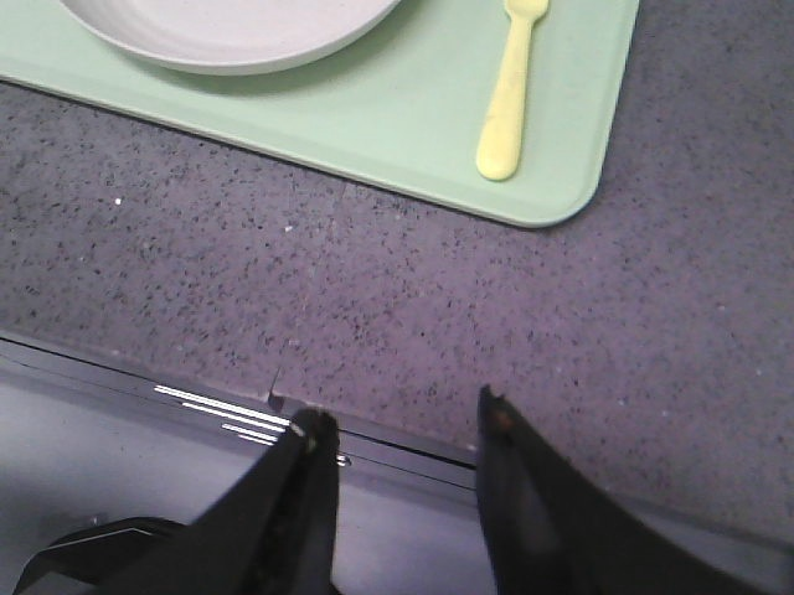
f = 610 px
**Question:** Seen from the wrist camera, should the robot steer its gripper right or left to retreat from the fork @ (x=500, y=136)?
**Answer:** Left.

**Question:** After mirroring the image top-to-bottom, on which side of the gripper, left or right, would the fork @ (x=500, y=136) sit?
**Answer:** Right.

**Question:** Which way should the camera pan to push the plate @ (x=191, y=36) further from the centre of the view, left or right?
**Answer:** Right.

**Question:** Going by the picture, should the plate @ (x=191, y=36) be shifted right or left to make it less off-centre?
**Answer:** Right.

